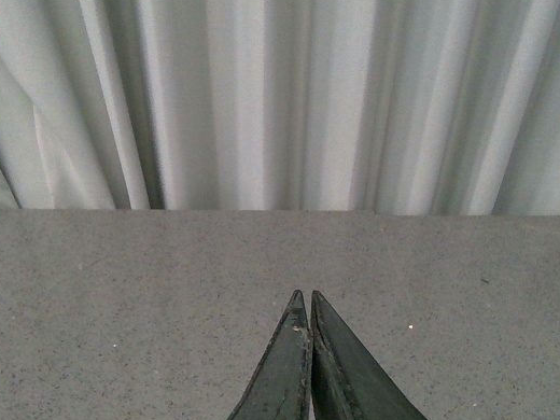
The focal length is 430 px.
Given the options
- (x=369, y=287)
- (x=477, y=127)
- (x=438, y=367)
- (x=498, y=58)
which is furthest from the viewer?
(x=477, y=127)

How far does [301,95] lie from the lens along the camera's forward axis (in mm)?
618

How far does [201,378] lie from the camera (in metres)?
0.404

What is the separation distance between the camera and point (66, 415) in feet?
1.208

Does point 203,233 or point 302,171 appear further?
point 302,171

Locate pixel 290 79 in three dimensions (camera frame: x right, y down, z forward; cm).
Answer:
(1.4, -18.3, 59.9)

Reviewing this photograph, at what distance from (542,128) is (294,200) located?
0.380 metres

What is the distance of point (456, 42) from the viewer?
1.763ft

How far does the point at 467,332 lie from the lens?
0.461 metres

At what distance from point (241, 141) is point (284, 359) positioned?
1.892 feet

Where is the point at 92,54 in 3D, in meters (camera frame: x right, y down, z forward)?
(-0.249, -0.206, 0.551)

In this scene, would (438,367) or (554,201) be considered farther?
(554,201)

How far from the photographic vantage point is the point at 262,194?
663mm

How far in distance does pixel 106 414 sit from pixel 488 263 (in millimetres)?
475

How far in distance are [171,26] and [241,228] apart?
11.24 inches

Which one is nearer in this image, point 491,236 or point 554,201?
point 491,236

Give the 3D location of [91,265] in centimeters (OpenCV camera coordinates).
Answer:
(-24.3, 7.1, 54.0)

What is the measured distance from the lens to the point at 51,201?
0.654 meters

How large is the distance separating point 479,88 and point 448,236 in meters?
0.212

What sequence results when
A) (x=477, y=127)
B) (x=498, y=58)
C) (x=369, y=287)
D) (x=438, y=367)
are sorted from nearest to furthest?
1. (x=438, y=367)
2. (x=369, y=287)
3. (x=498, y=58)
4. (x=477, y=127)

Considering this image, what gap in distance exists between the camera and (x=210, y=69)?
1.941ft

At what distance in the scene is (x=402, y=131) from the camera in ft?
2.109

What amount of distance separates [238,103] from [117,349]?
0.358 m
